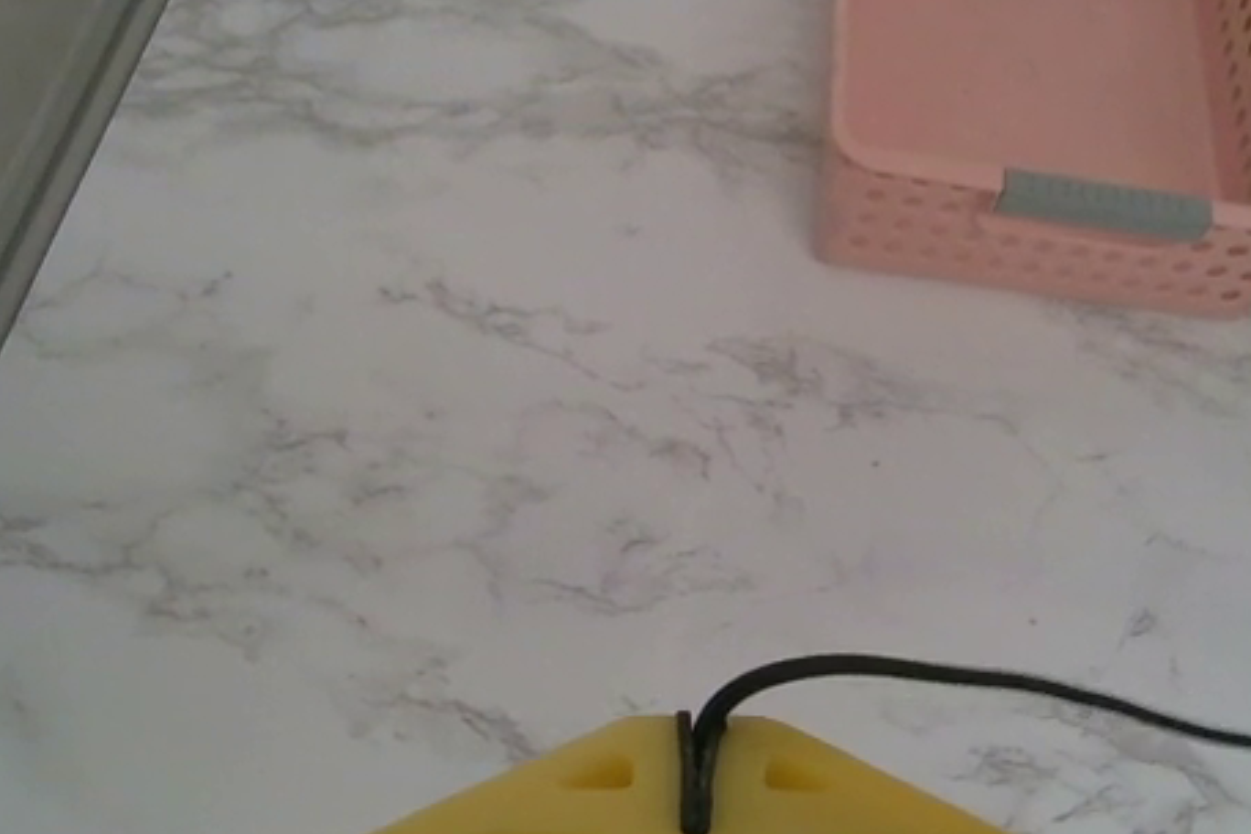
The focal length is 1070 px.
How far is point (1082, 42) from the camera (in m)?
0.540
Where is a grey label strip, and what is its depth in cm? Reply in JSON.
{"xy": [1057, 198], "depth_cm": 39.2}
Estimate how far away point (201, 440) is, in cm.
41.7
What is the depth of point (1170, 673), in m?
0.404
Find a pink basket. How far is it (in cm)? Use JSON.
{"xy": [1093, 75], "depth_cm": 53.0}
